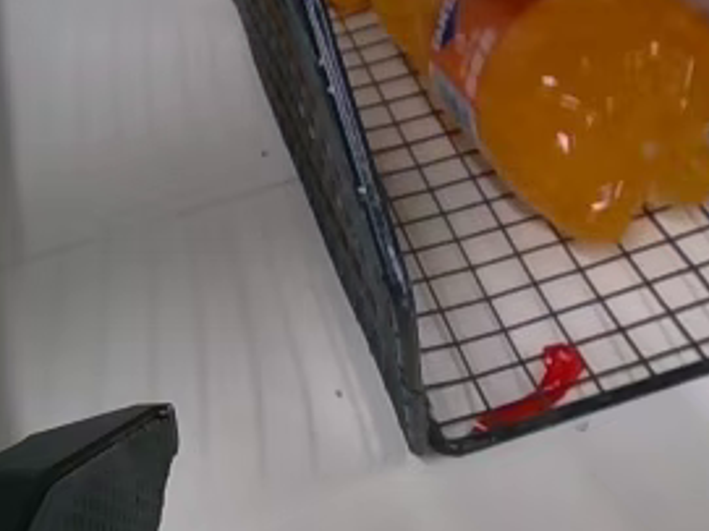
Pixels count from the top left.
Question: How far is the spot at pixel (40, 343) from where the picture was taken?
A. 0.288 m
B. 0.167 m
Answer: A.

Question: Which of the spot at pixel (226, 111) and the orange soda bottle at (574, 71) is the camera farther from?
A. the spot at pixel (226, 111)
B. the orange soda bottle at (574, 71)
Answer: A.

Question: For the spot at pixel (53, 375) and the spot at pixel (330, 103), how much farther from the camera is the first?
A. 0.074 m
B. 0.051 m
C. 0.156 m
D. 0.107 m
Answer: D.

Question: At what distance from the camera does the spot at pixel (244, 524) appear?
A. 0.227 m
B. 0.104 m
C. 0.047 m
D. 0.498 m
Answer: A.

